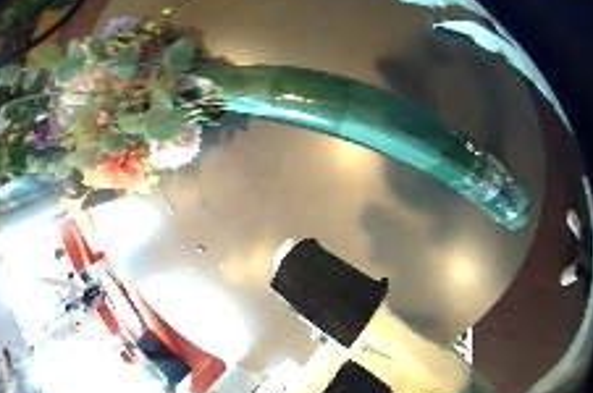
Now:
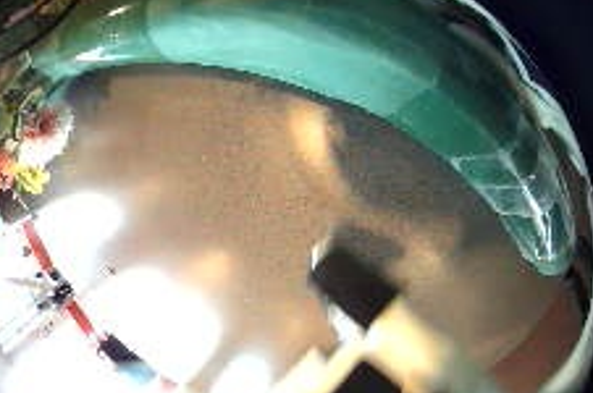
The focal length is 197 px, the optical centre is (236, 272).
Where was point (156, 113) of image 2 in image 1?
[292, 136]
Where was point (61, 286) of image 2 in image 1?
[90, 289]
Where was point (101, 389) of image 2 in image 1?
[121, 390]
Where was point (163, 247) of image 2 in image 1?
[277, 226]
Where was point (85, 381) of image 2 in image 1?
[106, 381]
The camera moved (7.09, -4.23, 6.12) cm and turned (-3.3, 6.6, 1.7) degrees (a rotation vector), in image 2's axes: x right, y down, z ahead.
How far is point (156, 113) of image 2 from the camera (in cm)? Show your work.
Same point in image 1: (292, 136)
Lens distortion: too large to triangulate
Depth by eye: about 8.2 cm
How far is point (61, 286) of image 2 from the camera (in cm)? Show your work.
Same point in image 1: (90, 289)
Lens distortion: too large to triangulate
Depth by eye: about 356.1 cm
